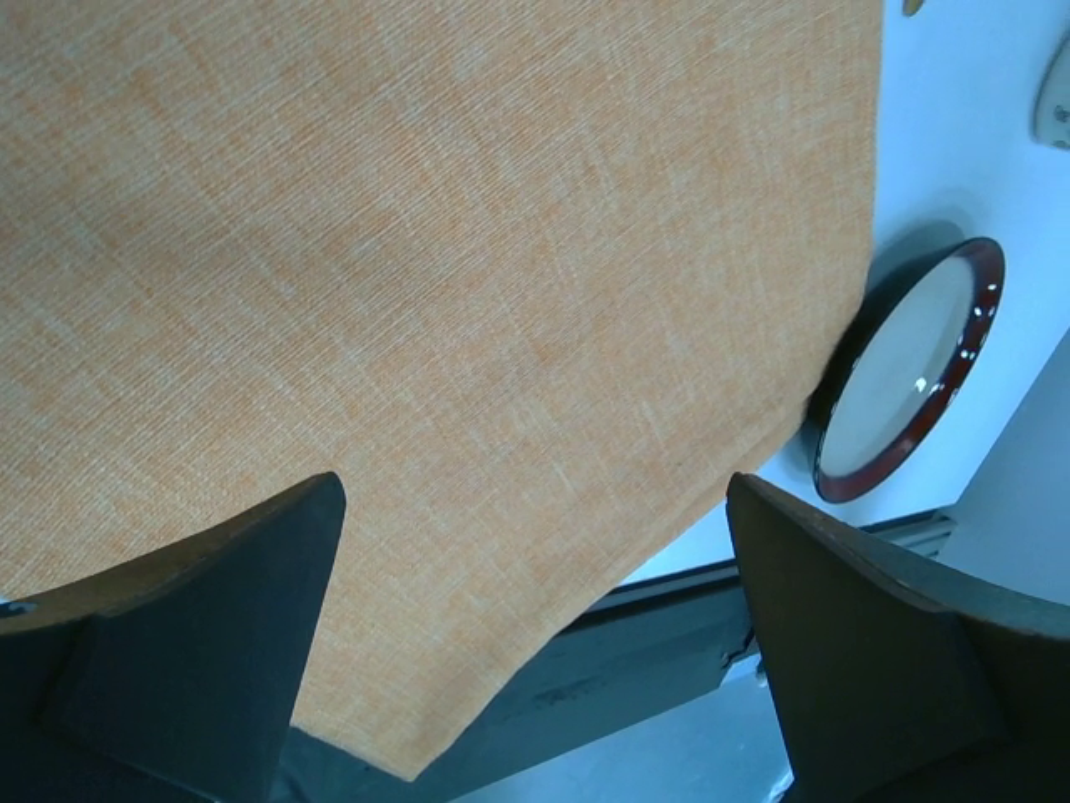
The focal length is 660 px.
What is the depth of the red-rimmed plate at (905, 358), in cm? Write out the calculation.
Real size ~ 19.1 cm
Opposite edges: (820, 494), (978, 238)
Size in the image = sqrt((978 - 820)**2 + (494 - 238)**2) = 301 px
Distance from the camera = focal length * real size / size in the image = 660 * 19.1 / 301 = 41.9 cm
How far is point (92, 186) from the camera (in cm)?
15.9
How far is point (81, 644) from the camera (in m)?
0.065
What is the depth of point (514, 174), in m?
0.222
